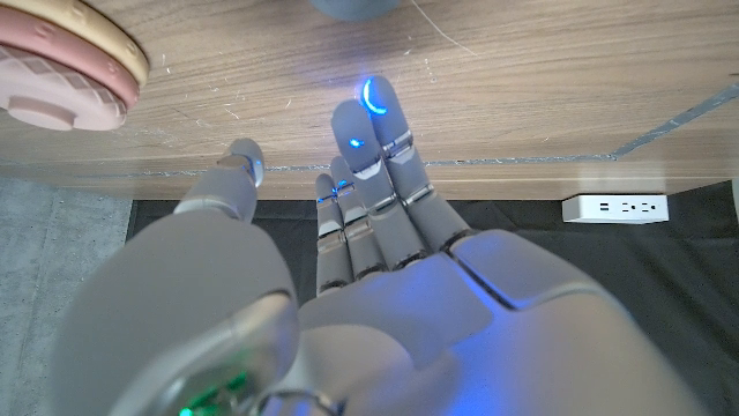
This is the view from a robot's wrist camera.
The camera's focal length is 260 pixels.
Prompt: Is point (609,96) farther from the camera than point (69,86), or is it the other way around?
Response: Point (609,96) is further away.

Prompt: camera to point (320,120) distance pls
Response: Looks like 0.28 meters.

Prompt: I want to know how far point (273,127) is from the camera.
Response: It's about 0.30 meters away.

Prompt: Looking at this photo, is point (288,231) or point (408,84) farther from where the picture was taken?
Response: Point (288,231) is further away.

